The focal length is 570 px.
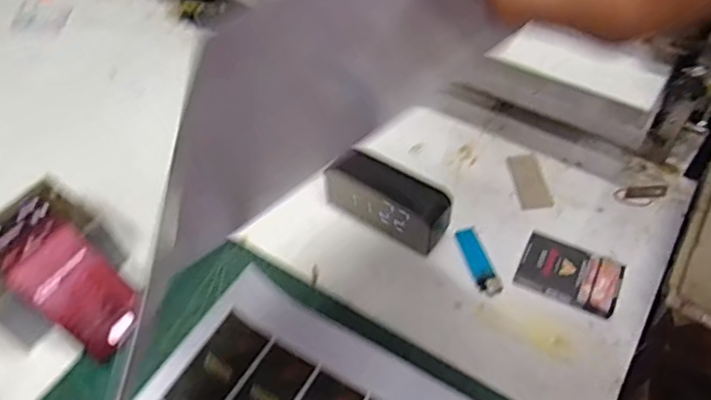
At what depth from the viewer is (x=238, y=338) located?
1.629 ft

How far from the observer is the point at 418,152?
722 mm

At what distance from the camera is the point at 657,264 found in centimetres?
61.3

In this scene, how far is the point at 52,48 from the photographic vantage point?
87.0cm

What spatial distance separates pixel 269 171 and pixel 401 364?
9.63 inches

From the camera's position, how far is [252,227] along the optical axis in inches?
25.70

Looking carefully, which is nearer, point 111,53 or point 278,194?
point 278,194

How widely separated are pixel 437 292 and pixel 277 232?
0.637 ft

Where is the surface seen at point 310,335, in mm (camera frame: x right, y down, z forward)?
(-40, 121, 502)

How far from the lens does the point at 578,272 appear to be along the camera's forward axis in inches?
22.90

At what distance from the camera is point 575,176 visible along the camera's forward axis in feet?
2.226

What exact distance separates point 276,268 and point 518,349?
264mm

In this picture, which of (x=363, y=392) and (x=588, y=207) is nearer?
(x=363, y=392)

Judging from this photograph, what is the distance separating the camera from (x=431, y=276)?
598mm

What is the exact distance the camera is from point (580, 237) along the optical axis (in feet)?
2.025

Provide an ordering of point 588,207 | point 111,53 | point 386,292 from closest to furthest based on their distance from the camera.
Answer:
point 386,292 → point 588,207 → point 111,53

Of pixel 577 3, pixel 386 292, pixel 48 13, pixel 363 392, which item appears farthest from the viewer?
pixel 48 13

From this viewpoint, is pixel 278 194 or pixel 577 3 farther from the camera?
pixel 278 194

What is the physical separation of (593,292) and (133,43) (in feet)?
2.356

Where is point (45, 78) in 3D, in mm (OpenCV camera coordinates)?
(-456, -179, 833)

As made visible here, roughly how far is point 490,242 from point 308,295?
0.207 m

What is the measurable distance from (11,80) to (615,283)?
0.854 metres

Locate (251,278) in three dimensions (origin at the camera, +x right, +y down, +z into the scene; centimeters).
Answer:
(-9.4, 7.1, 51.3)
